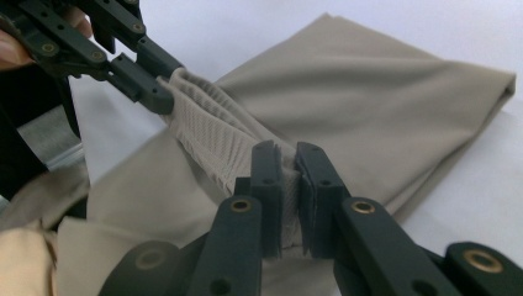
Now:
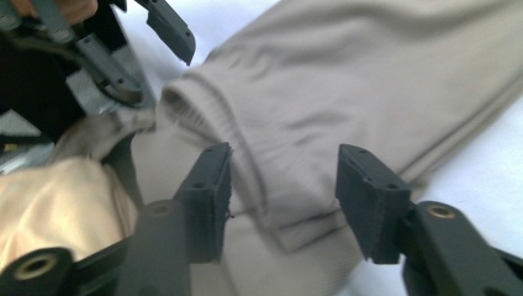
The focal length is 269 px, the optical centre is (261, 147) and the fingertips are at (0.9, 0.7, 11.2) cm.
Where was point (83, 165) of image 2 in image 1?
[24, 239]
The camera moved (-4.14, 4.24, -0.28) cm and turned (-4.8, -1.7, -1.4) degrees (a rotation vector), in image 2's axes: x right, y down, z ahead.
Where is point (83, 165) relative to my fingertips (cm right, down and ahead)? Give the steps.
In image 1: (24, 239)
Lens distortion: small
With the camera's turn undone = (24, 239) rotated by (4.8, 1.7, 1.4) degrees = (41, 207)
Disparity in x = 41 − 83 = -42 px
Pixels from centre = 41 − 261 = -220 px
Depth = (focal length × move right − pixels from centre × move ahead) / disparity = (269 × (-4.14) − (-220) × (-0.28)) / (-42) = (-1113.66 − 61.6) / (-42) = -1175.26 / (-42) = 28.0 cm
Right of the camera = (x − centre x) × depth / focal length = (83 − 261) × 28.0 / 269 = -18.5 cm
Down from the camera = (y − centre y) × depth / focal length = (165 − 147) × 28.0 / 269 = 1.9 cm
Offset = (right, down, depth) − fingertips = (-18.5, 1.9, 28.0) − (0.9, 0.7, 11.2) = (-19.4, 1.2, 16.8) cm
If I closed now, would that point be between the fingertips? no
